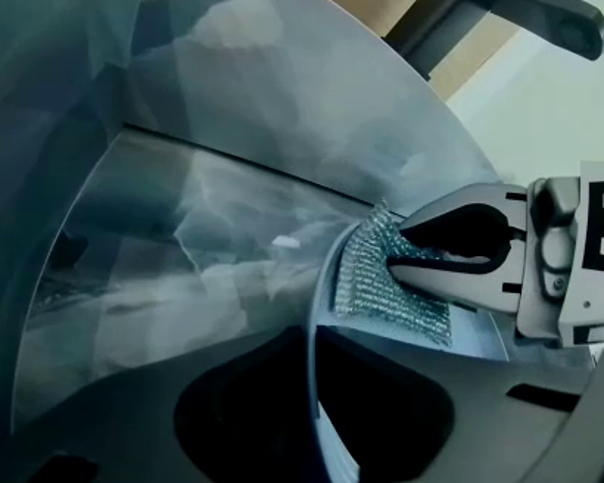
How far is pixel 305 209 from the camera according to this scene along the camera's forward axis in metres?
0.185

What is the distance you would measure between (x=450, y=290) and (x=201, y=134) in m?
0.205

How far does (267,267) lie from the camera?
0.445ft

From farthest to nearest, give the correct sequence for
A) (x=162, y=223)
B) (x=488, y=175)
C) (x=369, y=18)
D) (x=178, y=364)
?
(x=488, y=175) > (x=369, y=18) > (x=162, y=223) > (x=178, y=364)

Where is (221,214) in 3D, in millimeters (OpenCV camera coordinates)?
(-52, -17, 137)

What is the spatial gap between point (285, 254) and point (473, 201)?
5.62 inches

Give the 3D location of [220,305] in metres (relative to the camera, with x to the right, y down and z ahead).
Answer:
(-0.041, 0.033, 0.108)

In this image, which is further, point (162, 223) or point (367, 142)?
point (367, 142)

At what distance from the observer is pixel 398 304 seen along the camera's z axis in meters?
0.155

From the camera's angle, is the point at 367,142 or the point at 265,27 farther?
the point at 367,142

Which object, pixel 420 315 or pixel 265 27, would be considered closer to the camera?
pixel 265 27

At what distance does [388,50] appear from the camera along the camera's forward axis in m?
0.106

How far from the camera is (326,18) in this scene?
8.8cm

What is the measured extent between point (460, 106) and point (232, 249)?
40.0cm

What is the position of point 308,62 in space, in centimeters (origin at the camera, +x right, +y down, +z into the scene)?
(0.4, -10.9, 11.1)

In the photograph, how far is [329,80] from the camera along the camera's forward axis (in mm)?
122

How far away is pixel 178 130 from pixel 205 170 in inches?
1.42

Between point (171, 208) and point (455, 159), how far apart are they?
261mm

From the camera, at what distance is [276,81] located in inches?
4.69

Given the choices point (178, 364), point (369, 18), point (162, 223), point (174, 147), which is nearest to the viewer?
point (178, 364)

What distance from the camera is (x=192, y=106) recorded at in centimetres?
12.4

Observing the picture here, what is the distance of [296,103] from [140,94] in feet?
0.347

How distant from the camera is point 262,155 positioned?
0.169 m
